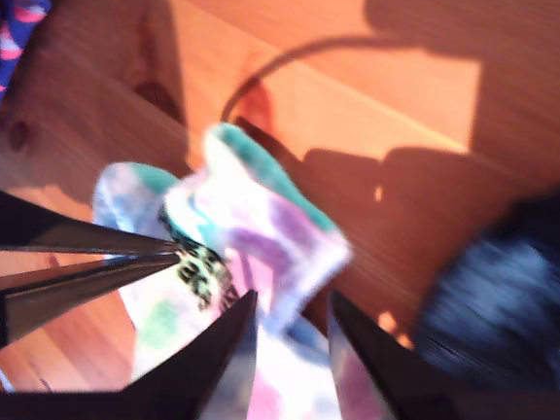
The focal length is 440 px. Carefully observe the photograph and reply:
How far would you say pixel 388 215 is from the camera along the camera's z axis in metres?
0.146

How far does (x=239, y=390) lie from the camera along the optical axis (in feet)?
0.338

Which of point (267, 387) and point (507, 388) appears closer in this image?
point (507, 388)

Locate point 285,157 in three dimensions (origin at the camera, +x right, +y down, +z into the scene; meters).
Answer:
(0.002, -0.020, 0.166)

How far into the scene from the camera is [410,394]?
76 mm

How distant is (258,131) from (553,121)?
0.321 feet

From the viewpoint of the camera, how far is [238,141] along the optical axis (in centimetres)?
15.7

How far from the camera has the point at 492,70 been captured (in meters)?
0.121

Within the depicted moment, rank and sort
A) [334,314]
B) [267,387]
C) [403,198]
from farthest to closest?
[267,387], [403,198], [334,314]

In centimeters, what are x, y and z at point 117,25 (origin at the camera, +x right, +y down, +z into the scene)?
(-7.6, -8.6, 20.8)

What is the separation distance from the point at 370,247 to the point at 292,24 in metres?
0.082

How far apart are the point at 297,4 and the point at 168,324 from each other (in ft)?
0.424

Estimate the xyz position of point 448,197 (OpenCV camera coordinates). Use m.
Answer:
(0.051, -0.004, 0.134)

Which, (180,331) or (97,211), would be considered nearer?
(180,331)

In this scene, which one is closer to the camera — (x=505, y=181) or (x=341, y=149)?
(x=505, y=181)

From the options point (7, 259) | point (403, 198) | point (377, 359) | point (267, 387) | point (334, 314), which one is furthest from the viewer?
point (7, 259)

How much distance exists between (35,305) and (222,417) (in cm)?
8.1

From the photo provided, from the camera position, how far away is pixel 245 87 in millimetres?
171

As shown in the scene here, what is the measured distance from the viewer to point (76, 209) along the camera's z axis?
0.256 meters

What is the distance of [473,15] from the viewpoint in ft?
0.399

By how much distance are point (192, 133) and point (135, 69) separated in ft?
0.150

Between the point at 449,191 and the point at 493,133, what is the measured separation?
20 millimetres

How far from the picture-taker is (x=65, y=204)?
0.859ft
